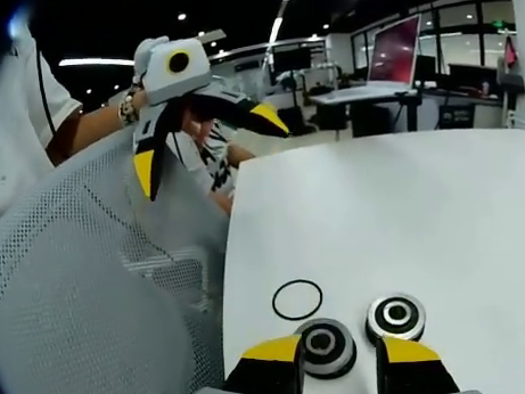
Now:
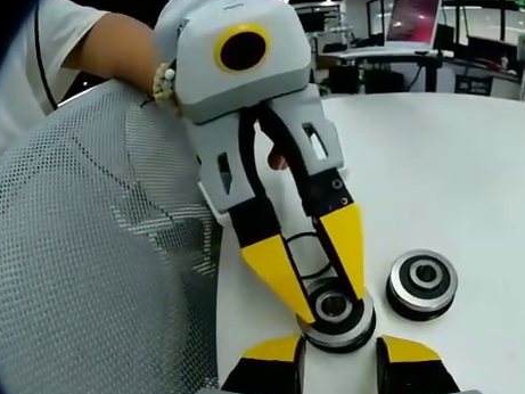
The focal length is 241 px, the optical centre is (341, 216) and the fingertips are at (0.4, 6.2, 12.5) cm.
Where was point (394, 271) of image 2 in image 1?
[371, 312]
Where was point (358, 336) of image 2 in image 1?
[343, 364]
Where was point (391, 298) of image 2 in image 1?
[369, 335]
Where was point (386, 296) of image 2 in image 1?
[365, 333]
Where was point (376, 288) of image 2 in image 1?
[357, 328]
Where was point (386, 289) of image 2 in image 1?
[365, 328]
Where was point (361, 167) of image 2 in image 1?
[343, 215]
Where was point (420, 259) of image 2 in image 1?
[393, 300]
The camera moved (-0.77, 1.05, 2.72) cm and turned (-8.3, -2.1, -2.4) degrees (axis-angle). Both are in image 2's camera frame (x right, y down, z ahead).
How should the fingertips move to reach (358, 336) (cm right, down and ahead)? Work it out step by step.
In image 1: (343, 364)
Lens distortion: too large to triangulate
Estimated depth ~ 11.0 cm
Right of the camera ~ 0.8 cm
Down from the camera ~ 6.0 cm
Offset = (right, down, depth) - fingertips = (0.8, 6.0, 11.0) - (0.4, 6.2, 12.5) = (0.4, -0.2, -1.5) cm
Between the fingers? yes
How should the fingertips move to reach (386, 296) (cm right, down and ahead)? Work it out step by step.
In image 1: (365, 333)
Lens distortion: noticeable, but triangulation still works here
With the camera's turn undone = (365, 333) rotated by (8.3, 2.1, 2.4) degrees = (368, 294)
Parallax in x = 368 - 386 = -18 px
Pixels from centre = 368 - 341 = 27 px
Depth = (focal length * move right - pixels from centre * move ahead) / parallax = (241 * (-0.77) - 27 * 2.72) / (-18) = (-185.57 - 73.44) / (-18) = -259.01 / (-18) = 14.4 cm
Right of the camera ~ 2.8 cm
Down from the camera ~ 5.0 cm
Offset = (right, down, depth) - fingertips = (2.8, 5.0, 14.4) - (0.4, 6.2, 12.5) = (2.4, -1.2, 1.9) cm
Between the fingers? no
